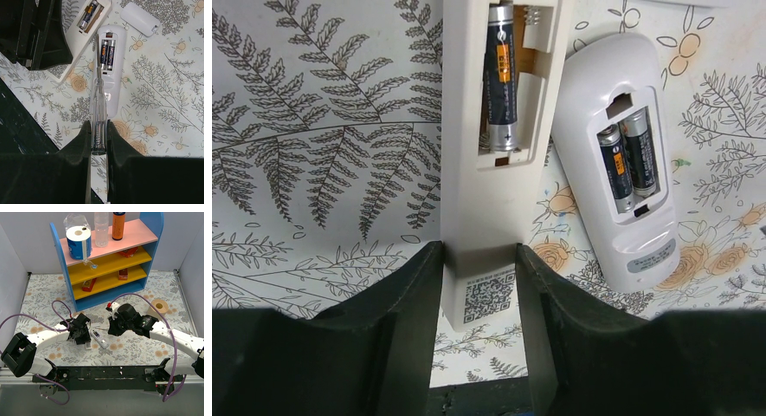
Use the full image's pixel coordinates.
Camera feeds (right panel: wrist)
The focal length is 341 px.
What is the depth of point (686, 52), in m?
0.138
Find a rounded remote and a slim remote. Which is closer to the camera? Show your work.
Rounded remote: pixel (649, 243), depth ≈ 16.6 cm
Slim remote: pixel (471, 204), depth ≈ 12.5 cm
Compare the depths: 12.5 < 16.6
Closer to the camera: slim remote
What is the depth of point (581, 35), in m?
0.123
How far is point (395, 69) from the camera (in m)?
0.114
